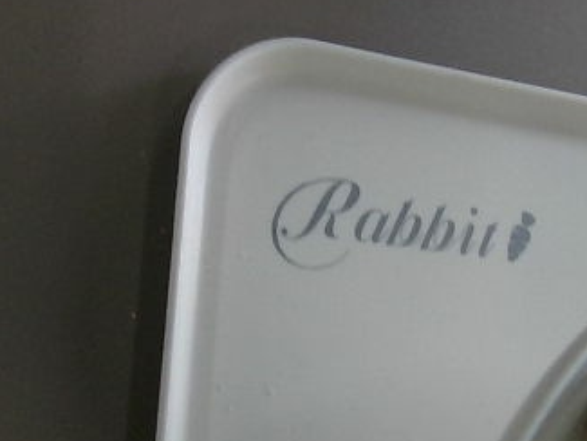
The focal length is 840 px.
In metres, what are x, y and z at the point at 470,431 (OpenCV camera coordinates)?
(0.055, 0.066, 0.256)

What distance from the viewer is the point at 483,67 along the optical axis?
0.905 ft

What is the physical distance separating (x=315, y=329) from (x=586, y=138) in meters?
0.115

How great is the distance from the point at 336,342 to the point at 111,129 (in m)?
0.088

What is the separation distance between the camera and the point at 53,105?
0.781ft

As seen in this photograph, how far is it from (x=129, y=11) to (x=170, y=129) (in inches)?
1.36

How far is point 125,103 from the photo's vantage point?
0.243 metres

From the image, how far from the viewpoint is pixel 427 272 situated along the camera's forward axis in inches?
10.21

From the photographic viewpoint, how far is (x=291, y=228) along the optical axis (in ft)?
0.818

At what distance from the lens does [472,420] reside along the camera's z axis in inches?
10.09

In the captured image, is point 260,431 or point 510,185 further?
point 510,185

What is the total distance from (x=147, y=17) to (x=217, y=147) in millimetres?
42

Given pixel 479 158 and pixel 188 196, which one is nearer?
pixel 188 196

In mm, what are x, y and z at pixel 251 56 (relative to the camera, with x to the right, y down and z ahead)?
(-11, -46, 246)

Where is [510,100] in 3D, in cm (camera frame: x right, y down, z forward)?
(7.0, -3.9, 27.3)

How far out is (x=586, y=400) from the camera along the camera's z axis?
170mm

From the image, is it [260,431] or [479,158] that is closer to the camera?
[260,431]

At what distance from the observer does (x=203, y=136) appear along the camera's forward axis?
0.239 m

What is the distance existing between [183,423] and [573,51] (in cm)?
17.9

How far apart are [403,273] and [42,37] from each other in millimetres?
122

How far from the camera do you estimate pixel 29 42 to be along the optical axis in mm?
239
